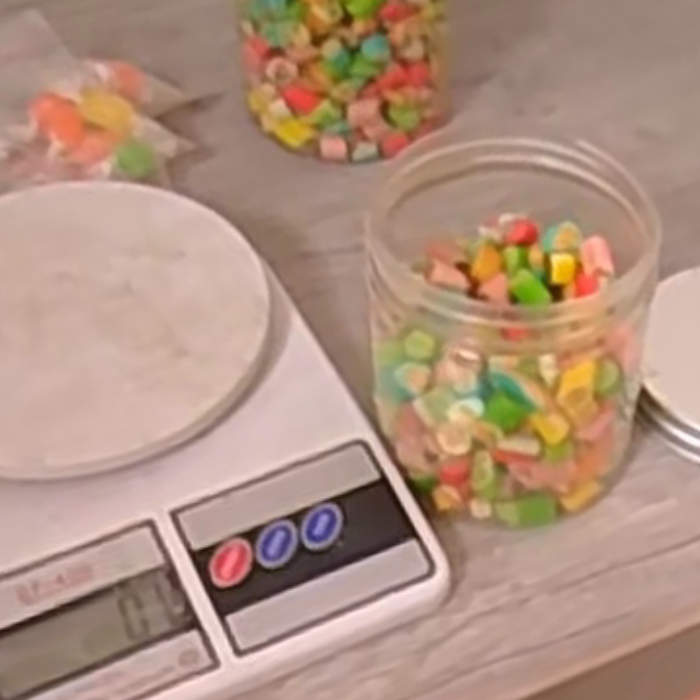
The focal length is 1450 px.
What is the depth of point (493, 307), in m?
0.432
